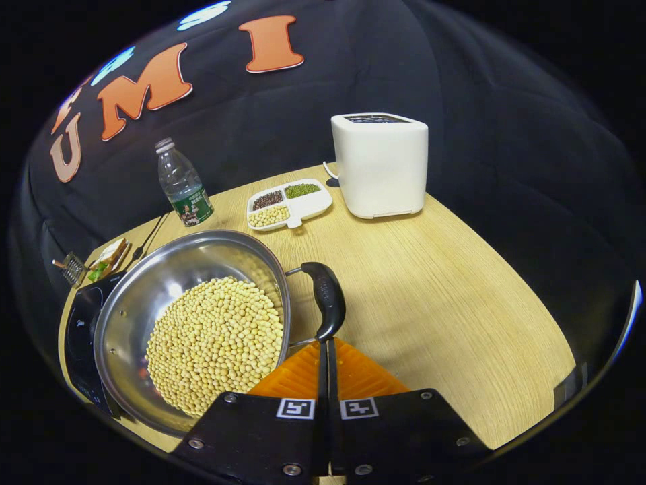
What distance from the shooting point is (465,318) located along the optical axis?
17.2cm

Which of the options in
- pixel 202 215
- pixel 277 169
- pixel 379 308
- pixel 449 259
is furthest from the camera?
pixel 277 169

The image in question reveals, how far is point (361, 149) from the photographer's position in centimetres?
24.8

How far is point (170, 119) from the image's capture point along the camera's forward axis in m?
0.39

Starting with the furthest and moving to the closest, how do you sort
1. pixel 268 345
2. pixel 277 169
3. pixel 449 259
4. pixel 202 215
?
pixel 277 169
pixel 202 215
pixel 449 259
pixel 268 345

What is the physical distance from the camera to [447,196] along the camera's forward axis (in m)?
0.69

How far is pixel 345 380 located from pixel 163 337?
0.791ft

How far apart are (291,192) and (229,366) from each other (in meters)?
0.35

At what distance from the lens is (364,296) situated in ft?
0.73

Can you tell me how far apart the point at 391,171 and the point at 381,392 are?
27.4 cm

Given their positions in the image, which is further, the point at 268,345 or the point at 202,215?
the point at 202,215

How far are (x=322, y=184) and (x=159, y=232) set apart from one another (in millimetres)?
429

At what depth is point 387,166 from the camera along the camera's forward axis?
26.0 cm

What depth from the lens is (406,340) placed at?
0.17 metres

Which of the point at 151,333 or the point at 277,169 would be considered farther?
the point at 277,169

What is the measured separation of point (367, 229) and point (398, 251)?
0.07 metres

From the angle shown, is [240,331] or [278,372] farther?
[240,331]

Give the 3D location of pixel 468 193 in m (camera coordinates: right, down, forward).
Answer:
(0.493, -0.192, 0.597)

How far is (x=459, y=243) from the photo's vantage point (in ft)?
0.85

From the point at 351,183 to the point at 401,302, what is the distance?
0.19 m

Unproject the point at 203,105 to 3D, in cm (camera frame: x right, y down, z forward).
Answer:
(-33.0, -43.3, 40.8)

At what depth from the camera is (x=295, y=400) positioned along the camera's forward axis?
0.06 m

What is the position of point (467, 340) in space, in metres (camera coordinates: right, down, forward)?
(0.139, 0.106, 0.153)
